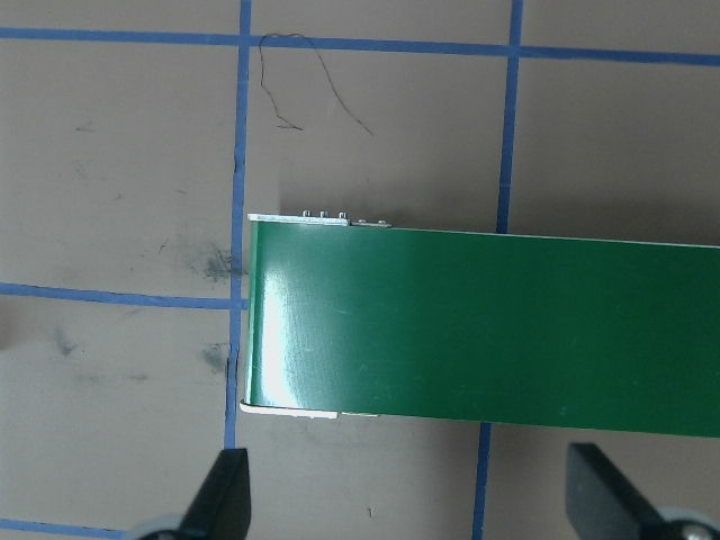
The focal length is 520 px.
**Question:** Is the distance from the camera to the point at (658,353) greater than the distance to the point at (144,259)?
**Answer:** no

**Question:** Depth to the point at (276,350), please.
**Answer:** 16 inches

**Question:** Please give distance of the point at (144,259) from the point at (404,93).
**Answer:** 11 inches

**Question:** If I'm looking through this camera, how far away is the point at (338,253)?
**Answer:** 16 inches

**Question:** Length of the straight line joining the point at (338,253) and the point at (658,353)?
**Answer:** 10 inches

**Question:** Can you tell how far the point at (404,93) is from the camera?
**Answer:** 18 inches

